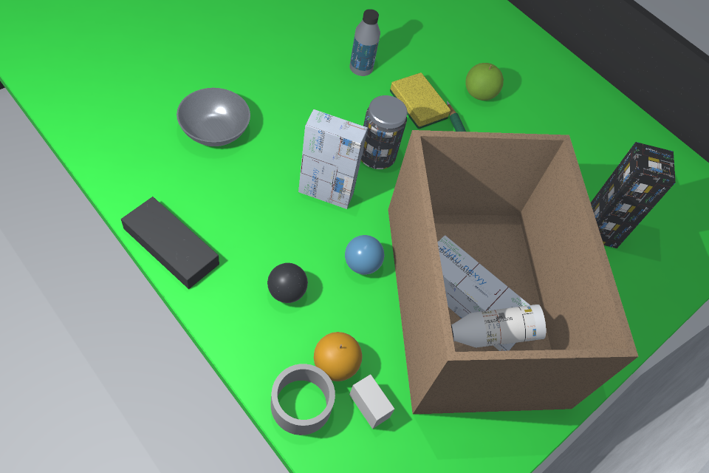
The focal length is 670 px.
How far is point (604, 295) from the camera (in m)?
0.952
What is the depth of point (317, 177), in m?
1.171
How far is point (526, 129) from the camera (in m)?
1.385
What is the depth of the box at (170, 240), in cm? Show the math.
True size ≈ 16.8 cm
Endpoints: (135, 208), (206, 274)
Size in the image = sqrt((206 - 135)^2 + (274 - 208)^2) = 97 px
Depth = focal length * true size / size in the image = 670 * 16.8 / 97 = 116.0 cm
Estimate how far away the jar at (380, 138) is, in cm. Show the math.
True size ≈ 14.0 cm
Endpoints: (373, 168), (391, 96)
Size in the image = sqrt((391 - 373)^2 + (168 - 96)^2) = 74 px
Depth = focal length * true size / size in the image = 670 * 14.0 / 74 = 126.8 cm
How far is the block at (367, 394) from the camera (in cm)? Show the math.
True size ≈ 6.7 cm
Endpoints: (358, 381), (384, 420)
Size in the image = sqrt((384 - 358)^2 + (420 - 381)^2) = 47 px
Depth = focal length * true size / size in the image = 670 * 6.7 / 47 = 95.5 cm
